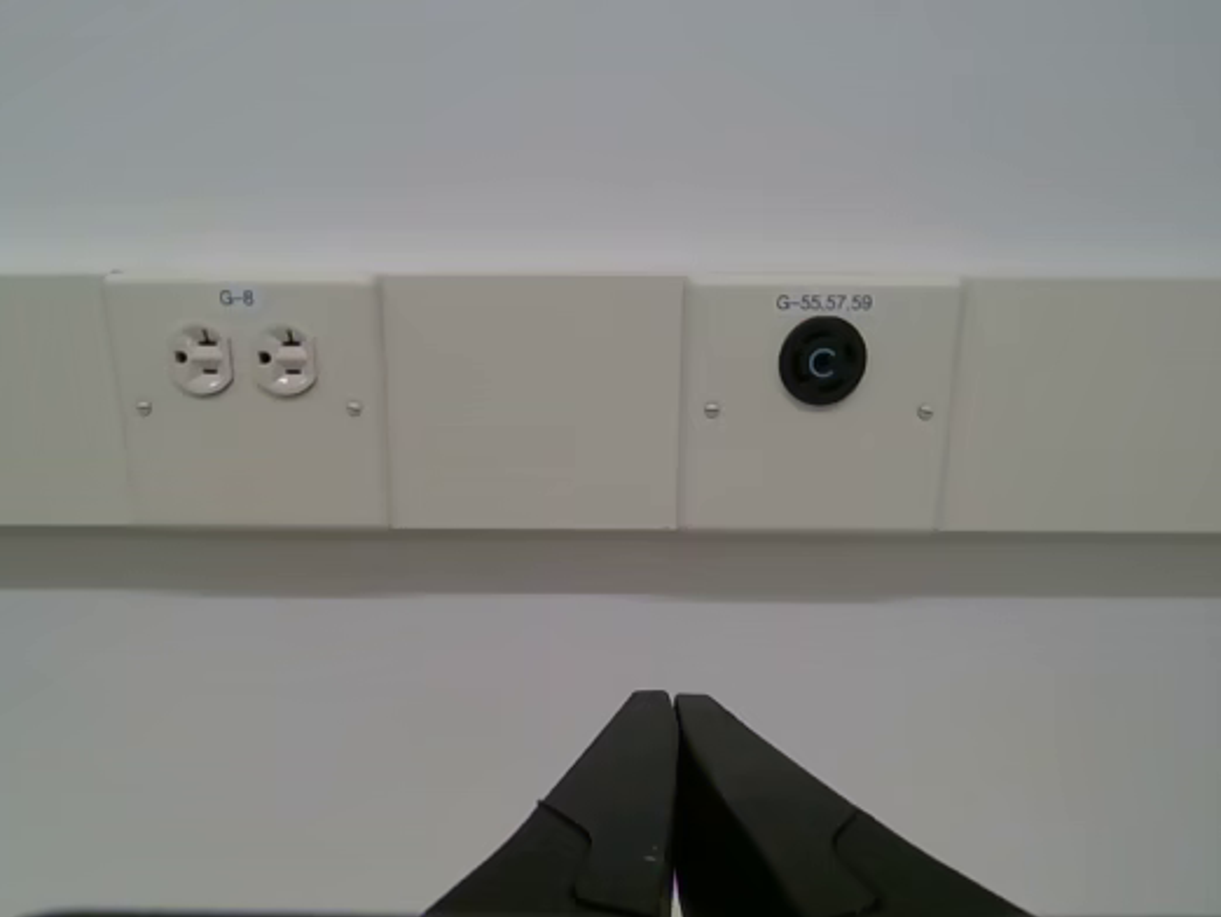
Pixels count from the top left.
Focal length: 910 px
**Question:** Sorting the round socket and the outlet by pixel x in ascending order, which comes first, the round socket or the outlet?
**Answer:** the outlet

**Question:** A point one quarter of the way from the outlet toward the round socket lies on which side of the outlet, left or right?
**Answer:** right

